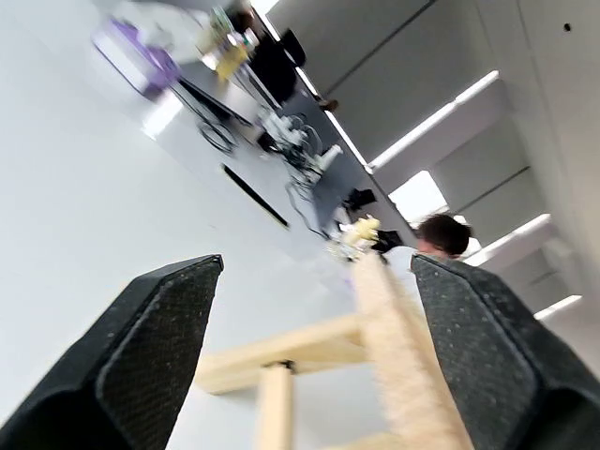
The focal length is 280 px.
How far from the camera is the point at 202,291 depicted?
8.8 cm

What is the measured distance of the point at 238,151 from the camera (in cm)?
75.0

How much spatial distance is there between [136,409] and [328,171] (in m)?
1.12

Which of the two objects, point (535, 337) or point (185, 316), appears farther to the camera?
point (185, 316)

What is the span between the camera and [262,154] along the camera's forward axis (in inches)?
35.91

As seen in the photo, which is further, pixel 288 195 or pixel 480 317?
pixel 288 195

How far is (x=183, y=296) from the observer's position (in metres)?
0.07

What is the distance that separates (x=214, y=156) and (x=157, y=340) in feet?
2.02

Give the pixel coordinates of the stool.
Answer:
[374,328]

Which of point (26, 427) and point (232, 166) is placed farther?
point (232, 166)

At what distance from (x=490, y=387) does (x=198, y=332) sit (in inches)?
3.00

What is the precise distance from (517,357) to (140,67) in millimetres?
633

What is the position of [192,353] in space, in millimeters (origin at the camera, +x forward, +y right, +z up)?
(82, -33, -32)

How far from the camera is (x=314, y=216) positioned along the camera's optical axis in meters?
0.99

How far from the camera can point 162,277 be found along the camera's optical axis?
0.233 ft

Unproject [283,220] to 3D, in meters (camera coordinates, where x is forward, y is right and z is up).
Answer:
(0.742, -0.066, 0.059)

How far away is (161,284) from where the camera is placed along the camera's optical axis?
68 mm

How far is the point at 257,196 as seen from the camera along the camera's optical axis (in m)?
0.68
